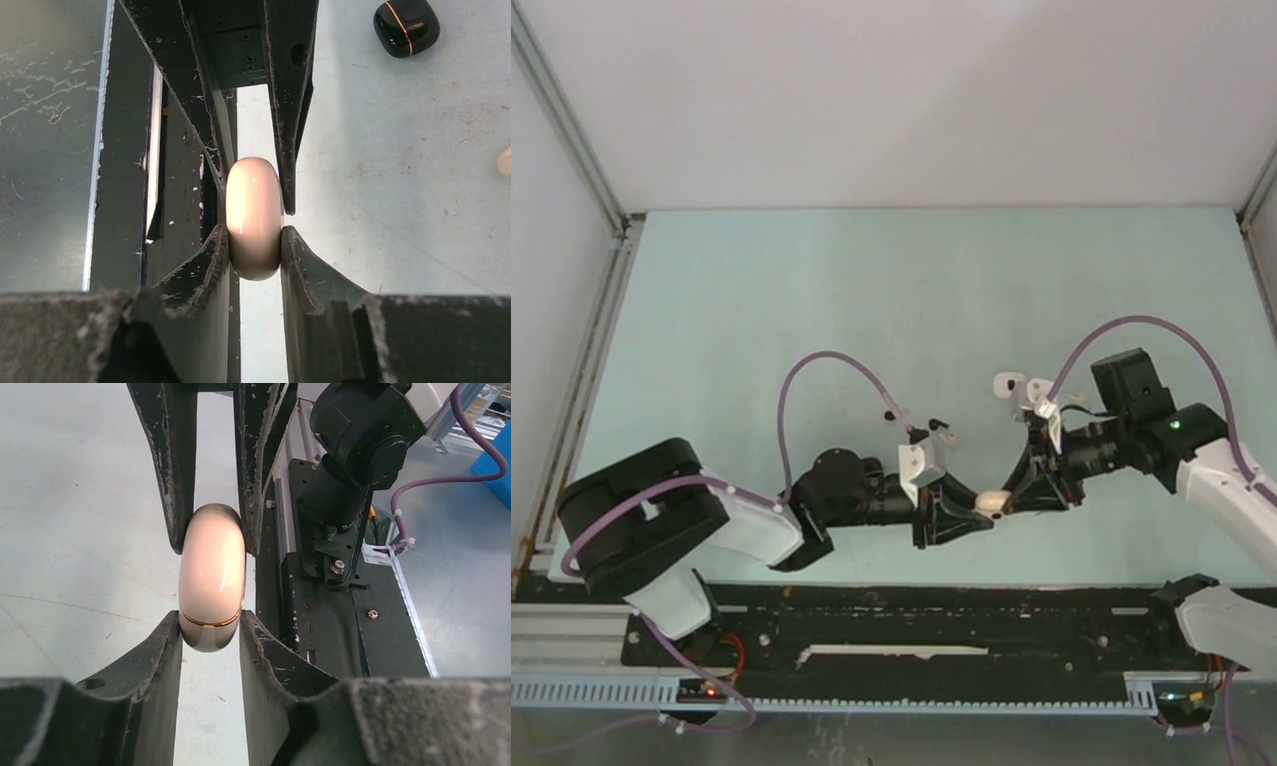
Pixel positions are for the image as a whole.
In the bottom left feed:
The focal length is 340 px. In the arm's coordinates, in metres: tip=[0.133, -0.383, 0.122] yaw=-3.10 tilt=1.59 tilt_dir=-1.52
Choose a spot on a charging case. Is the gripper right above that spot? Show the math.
Charging case: pixel (211, 578)
Spot straight below the gripper: (213, 616)
Error right in the image ~ -0.008 m
Error up in the image ~ -0.014 m (measured in the arm's xy plane; from this camera angle, the point appears above the landing spot)
Image right, in the arm's axes = (cos(yaw), sin(yaw)) = (cos(-3.10), sin(-3.10)) = (-0.999, -0.042)
Image up, in the arm's axes = (-sin(yaw), cos(yaw)) = (0.042, -0.999)
Move = error right * image right + error up * image up = -0.008 * (-0.999, -0.042) + (-0.014) * (0.042, -0.999) = (0.007, 0.014) m
Target = tip + move = (0.133, -0.383) + (0.007, 0.014) = (0.140, -0.369) m
Distance to move = sqrt(0.007**2 + 0.014**2) = 0.016 m
Lined up (within 0.02 m)? 0.016 < 0.02, so yes
